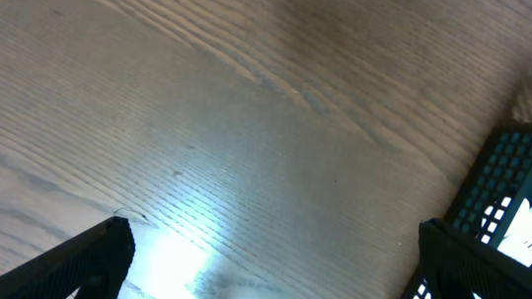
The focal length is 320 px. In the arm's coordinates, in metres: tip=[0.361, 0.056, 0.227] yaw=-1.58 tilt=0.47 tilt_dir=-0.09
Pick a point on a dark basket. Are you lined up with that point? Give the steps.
Dark basket: pixel (528, 162)
Where the gripper would land: (260, 157)
Gap right in the image ~ 0.225 m
Gap up in the image ~ 0.005 m
Image right, in the arm's axes = (cos(yaw), sin(yaw)) = (cos(-1.58), sin(-1.58)) = (-0.009, -1.000)
Image up, in the arm's axes = (-sin(yaw), cos(yaw)) = (1.000, -0.009)
Move = gap right * image right + gap up * image up = 0.225 * (-0.009, -1.000) + 0.005 * (1.000, -0.009) = (0.003, -0.225) m
New position = tip + move = (0.361, 0.056) + (0.003, -0.225) = (0.364, -0.169) m
Distance to move = sqrt(0.003**2 + (-0.225)**2) = 0.225 m
Lined up (within 0.02 m)? 0.225 >= 0.02, so no
